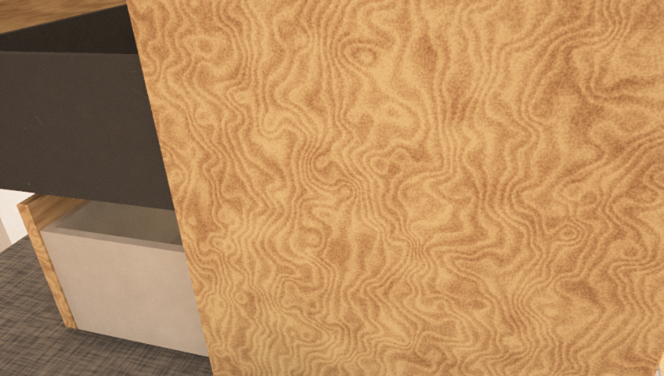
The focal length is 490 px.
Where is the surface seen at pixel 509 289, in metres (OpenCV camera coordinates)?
(0.103, 0.059, 0.285)

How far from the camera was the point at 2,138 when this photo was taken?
0.372 meters

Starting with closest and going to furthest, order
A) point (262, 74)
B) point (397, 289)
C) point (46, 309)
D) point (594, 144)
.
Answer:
point (594, 144) → point (262, 74) → point (397, 289) → point (46, 309)

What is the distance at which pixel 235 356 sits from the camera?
15.28 inches

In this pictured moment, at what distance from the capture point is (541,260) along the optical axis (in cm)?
27.0

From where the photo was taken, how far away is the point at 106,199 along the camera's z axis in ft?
1.217

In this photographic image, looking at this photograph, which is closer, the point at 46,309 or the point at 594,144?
the point at 594,144

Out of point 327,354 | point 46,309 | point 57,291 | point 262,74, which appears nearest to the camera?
point 262,74

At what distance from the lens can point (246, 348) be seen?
0.380 metres

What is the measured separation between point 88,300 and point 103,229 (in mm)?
70

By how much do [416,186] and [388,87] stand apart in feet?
0.190

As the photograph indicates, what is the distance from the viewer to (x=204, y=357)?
1.436 ft

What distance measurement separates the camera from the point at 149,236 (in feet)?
1.778

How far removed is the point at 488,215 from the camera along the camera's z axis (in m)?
0.267

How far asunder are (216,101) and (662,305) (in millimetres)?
268

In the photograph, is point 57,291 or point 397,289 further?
point 57,291

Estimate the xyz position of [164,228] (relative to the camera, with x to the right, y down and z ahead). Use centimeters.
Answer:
(-19.4, 4.6, 56.5)

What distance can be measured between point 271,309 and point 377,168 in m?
0.143

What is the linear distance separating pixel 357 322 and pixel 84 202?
11.19 inches

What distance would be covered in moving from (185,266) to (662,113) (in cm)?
32.1

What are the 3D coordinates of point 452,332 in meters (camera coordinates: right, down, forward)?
(0.077, 0.092, 0.312)

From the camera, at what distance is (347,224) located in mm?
297

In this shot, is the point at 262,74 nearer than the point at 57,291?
Yes
